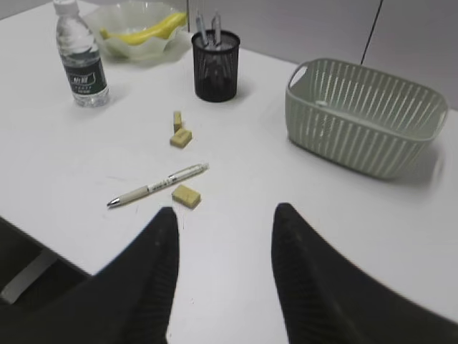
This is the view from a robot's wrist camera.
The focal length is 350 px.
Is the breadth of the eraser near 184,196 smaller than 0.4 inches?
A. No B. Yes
A. No
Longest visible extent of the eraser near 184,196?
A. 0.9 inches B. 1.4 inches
B. 1.4 inches
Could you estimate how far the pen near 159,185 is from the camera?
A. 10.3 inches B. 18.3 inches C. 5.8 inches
B. 18.3 inches
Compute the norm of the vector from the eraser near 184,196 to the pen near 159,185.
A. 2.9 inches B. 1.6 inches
B. 1.6 inches
